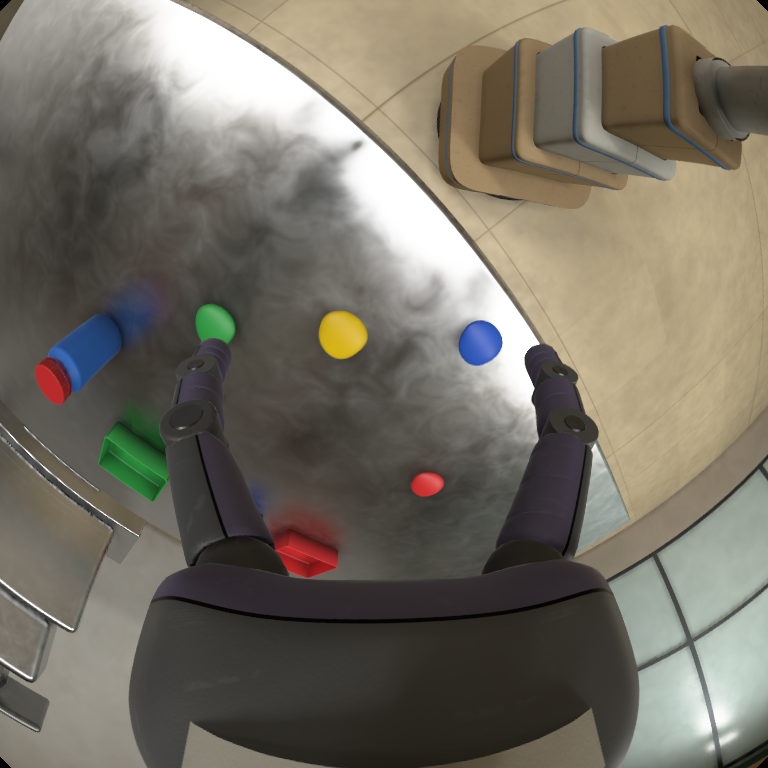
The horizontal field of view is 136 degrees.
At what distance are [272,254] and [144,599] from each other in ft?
10.32

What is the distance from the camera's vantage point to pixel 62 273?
279 mm

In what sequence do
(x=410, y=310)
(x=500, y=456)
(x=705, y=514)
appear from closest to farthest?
(x=410, y=310), (x=500, y=456), (x=705, y=514)

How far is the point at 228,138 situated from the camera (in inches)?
9.11

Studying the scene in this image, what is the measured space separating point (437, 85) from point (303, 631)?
1.28 metres

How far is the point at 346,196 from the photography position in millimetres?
279

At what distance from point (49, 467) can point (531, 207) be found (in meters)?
2.10

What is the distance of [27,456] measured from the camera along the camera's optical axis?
0.67 meters

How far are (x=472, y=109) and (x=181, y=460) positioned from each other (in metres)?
1.05

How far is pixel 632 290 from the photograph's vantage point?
3.868ft

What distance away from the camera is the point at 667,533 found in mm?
2227

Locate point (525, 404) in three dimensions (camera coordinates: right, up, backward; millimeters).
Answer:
(205, -30, -436)

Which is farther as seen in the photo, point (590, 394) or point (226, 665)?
point (590, 394)

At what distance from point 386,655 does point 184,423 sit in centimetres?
7.9

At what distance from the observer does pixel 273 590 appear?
0.131 ft

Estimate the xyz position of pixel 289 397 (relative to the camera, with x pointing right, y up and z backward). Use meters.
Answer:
(-0.125, -0.018, -0.415)

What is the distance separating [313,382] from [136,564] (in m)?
3.05

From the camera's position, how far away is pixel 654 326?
1.28 metres

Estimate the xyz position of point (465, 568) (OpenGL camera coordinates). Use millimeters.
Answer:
(223, -504, -763)

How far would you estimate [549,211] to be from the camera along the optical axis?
1.01m

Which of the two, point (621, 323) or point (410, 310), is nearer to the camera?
point (410, 310)

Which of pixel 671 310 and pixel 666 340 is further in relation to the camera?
pixel 666 340

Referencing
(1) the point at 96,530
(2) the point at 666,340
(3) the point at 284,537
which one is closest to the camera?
(3) the point at 284,537
